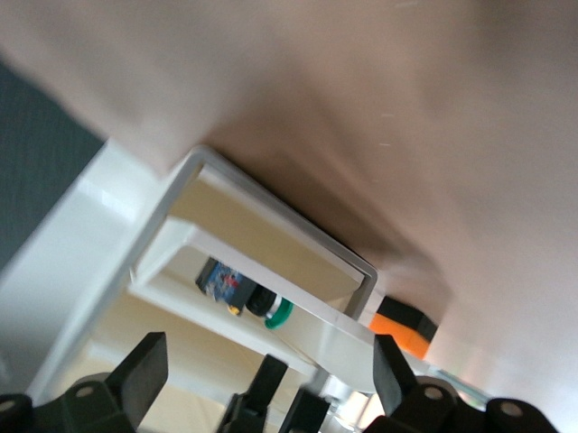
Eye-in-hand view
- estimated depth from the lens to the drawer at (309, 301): 30.7 cm
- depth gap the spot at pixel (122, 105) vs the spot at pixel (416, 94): 26.7 cm
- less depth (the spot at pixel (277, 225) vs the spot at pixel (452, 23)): the spot at pixel (452, 23)
